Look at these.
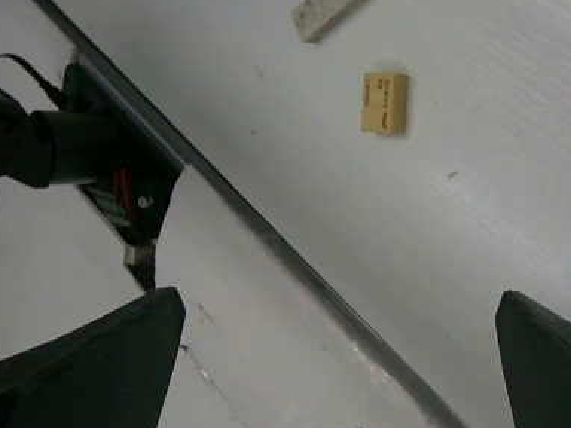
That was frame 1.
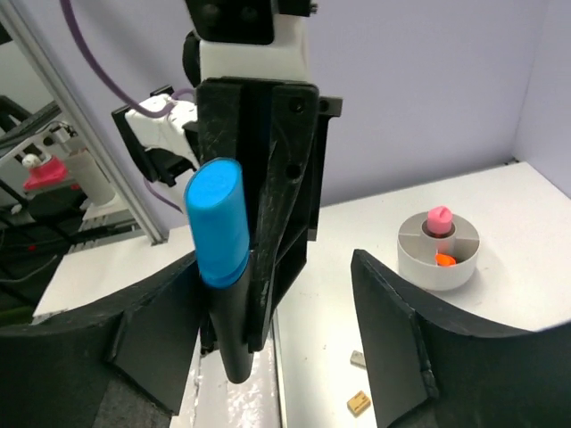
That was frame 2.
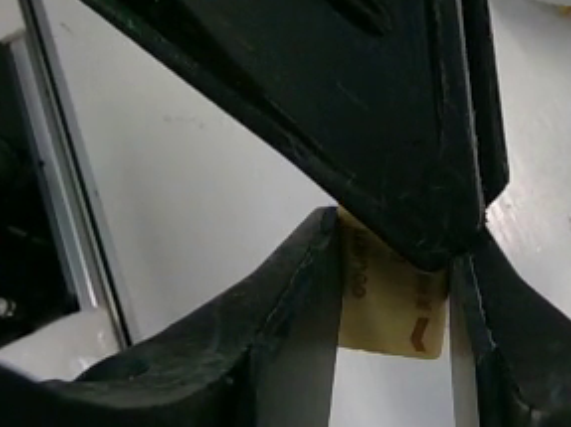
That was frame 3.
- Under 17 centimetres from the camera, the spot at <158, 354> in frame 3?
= Yep.
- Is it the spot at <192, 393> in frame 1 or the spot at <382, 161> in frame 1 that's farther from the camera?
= spot at <192, 393> in frame 1
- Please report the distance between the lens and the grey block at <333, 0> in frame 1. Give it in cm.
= 33.2
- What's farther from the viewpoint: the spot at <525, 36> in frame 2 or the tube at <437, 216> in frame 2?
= spot at <525, 36> in frame 2
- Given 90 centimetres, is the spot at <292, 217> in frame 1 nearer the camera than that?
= Yep.
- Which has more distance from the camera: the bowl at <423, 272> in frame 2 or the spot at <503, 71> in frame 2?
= spot at <503, 71> in frame 2
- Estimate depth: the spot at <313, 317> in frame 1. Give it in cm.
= 37.9
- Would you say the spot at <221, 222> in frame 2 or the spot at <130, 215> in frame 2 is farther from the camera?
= spot at <130, 215> in frame 2
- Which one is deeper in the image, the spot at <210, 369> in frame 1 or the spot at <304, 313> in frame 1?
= spot at <210, 369> in frame 1
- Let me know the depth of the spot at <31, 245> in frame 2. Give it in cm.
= 248.2
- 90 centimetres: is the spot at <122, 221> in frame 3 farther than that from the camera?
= Nope.
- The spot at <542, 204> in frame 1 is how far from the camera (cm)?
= 26.1
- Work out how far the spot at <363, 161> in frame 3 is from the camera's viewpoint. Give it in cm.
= 11.7
